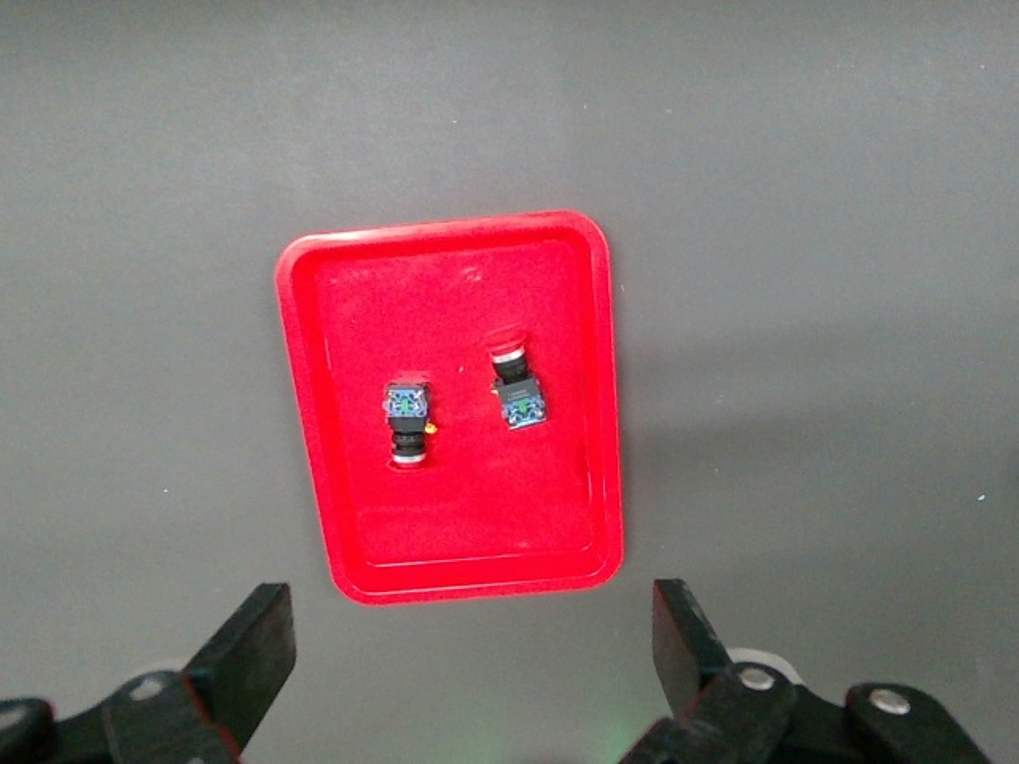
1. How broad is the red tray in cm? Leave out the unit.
26.7
